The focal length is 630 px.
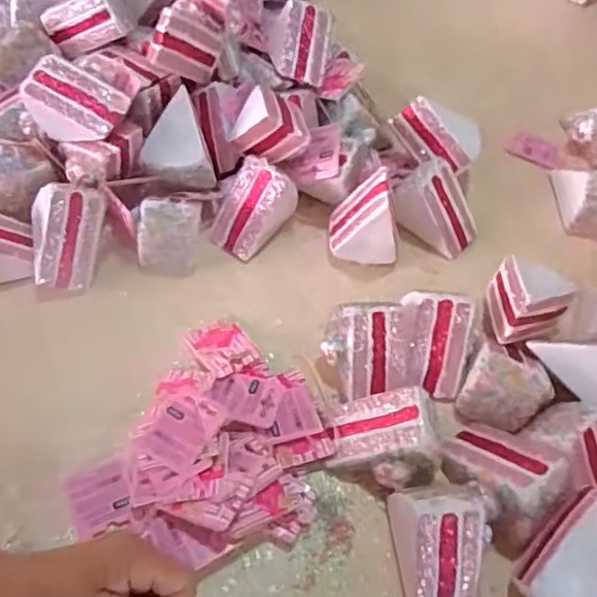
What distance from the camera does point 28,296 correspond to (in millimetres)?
578

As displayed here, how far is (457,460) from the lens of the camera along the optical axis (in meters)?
0.517

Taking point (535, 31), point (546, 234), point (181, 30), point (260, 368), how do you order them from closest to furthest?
point (260, 368) < point (181, 30) < point (546, 234) < point (535, 31)

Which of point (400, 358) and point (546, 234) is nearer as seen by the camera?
point (400, 358)

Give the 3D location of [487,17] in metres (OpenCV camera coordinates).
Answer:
(0.292, -0.438, 1.010)

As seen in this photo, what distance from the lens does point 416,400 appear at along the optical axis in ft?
1.607

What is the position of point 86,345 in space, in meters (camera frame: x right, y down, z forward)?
(-0.192, 0.043, 0.560)

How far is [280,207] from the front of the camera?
24.42 inches

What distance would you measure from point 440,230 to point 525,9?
55.7cm

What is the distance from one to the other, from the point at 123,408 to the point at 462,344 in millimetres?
296

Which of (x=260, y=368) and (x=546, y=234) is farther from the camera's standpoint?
(x=546, y=234)

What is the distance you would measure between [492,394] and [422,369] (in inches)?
2.33

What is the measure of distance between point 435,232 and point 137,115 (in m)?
0.324

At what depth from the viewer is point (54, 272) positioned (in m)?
0.562

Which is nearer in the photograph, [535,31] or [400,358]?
[400,358]

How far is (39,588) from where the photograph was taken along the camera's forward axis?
1.080ft

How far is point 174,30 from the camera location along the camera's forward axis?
1.939 ft

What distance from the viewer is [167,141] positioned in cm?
60.0

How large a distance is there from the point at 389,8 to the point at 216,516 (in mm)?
864

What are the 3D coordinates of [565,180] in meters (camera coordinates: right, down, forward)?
(0.281, -0.124, 0.692)

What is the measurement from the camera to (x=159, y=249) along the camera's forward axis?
23.22 inches

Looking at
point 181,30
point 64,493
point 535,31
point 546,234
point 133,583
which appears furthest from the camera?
point 535,31

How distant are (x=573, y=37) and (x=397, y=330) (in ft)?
2.236
